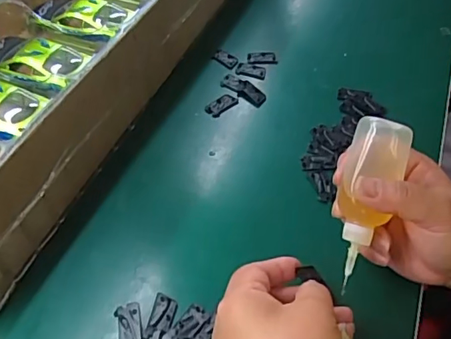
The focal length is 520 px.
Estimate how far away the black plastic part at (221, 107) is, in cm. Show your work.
Edge pixels: (208, 114), (234, 96)
Physical size ≈ 3.4 cm
Apparent size = sqrt((234 - 208)^2 + (114 - 96)^2) = 32 px
Depth = focal length * physical size / apparent size = 520 * 3.4 / 32 = 55.2 cm
